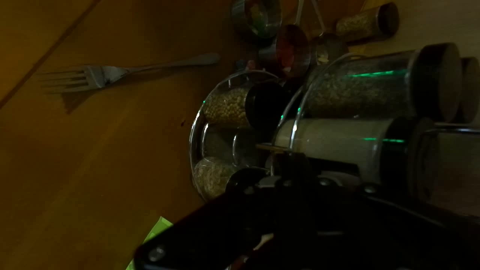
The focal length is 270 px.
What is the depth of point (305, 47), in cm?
40.0
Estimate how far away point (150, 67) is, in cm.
28.3
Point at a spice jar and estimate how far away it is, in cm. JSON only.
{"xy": [404, 83], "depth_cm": 17.9}
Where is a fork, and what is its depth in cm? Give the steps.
Location: (85, 78)
Edge pixels: (45, 83), (219, 58)
Size in the image = √((219 − 45)² + (83 − 58)²) = 176 px
True size ≈ 17.7 cm
Distance = focal length × true size / size in the image = 270 × 17.7 / 176 = 27.2 cm
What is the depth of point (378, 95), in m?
0.190
